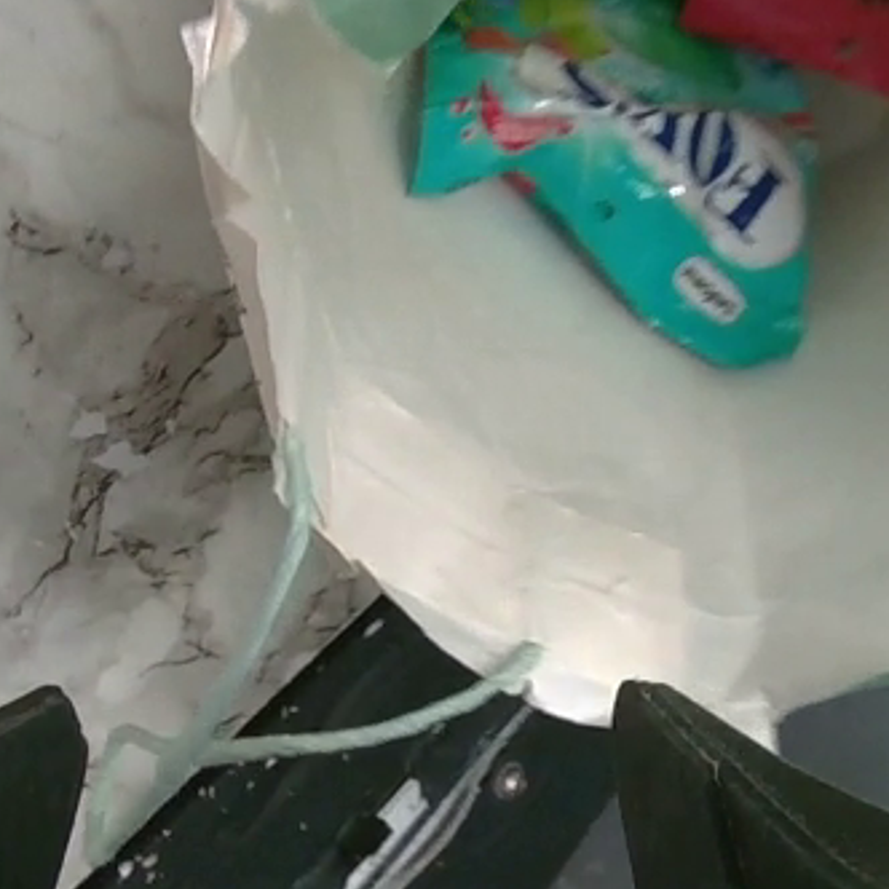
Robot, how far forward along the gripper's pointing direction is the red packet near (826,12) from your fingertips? ~8.4in
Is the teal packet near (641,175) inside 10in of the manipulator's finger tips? Yes
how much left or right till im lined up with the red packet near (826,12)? 4.9in to the right
